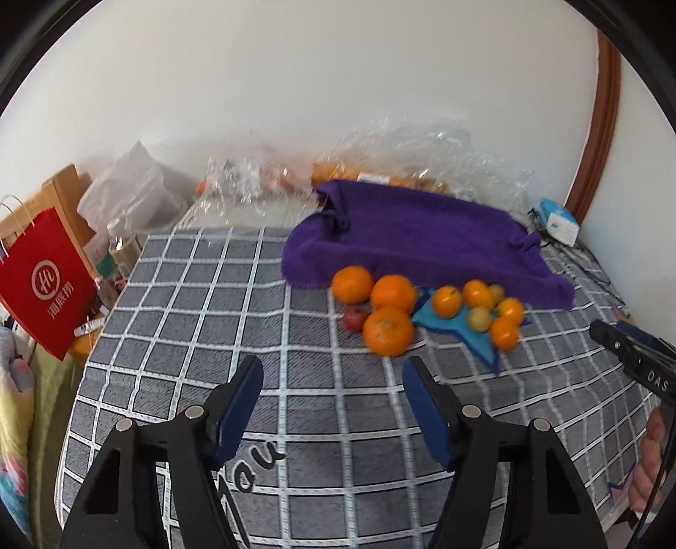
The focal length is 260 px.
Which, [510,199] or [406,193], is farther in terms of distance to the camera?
[510,199]

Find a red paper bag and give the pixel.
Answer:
(42,287)

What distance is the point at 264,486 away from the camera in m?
0.131

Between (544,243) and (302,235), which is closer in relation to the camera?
(302,235)

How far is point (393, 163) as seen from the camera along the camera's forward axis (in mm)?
454

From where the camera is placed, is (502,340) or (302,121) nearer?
(502,340)

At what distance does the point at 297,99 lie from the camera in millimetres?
405

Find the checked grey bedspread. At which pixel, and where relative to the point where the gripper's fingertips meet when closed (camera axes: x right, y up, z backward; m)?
(254,304), offset (-0.078, 0.023, -0.117)

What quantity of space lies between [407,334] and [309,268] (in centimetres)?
11.6

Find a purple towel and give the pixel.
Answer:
(423, 241)

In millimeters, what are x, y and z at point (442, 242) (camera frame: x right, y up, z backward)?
(154, 73, -345)

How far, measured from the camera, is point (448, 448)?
61mm

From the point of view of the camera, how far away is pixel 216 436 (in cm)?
6.2

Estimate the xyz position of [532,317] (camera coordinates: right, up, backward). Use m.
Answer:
(0.247, -0.030, -0.256)

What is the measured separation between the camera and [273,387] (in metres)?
0.188

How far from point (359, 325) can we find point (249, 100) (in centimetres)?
49.2

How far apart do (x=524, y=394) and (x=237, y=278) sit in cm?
31.6

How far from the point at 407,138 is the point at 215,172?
1.193 ft

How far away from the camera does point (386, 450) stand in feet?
0.500

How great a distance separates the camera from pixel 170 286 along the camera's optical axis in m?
0.253

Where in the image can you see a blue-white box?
[558,220]
